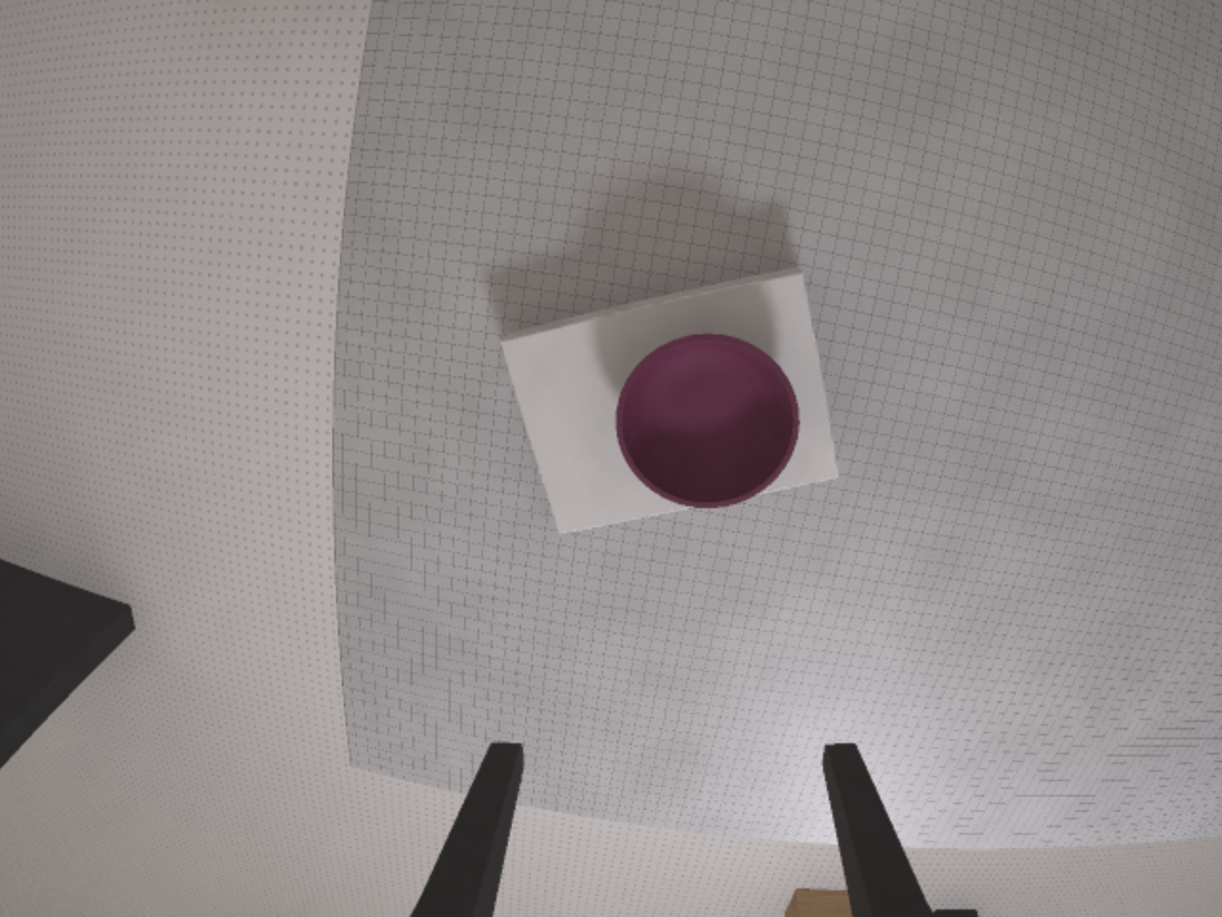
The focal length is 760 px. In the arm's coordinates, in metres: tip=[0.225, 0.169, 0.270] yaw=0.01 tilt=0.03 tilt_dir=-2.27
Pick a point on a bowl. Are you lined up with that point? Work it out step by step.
Bowl: pixel (707, 421)
Spot straight below the gripper: (684, 412)
Error right in the image ≈ 0.011 m
Error up in the image ≈ -0.005 m
Image right, in the arm's axes = (cos(yaw), sin(yaw)) = (cos(0.01), sin(0.01)) = (1.000, 0.010)
Image up, in the arm's axes = (-sin(yaw), cos(yaw)) = (-0.010, 1.000)
Move = error right × image right + error up × image up = 0.011 × (1.000, 0.010) + (-0.005) × (-0.010, 1.000) = (0.011, -0.005) m
New position = tip + move = (0.225, 0.169) + (0.011, -0.005) = (0.236, 0.164) m
Distance to move = √(0.011² + (-0.005)²) = 0.012 m
Lined up (within 0.02 m)? 0.012 < 0.02, so yes
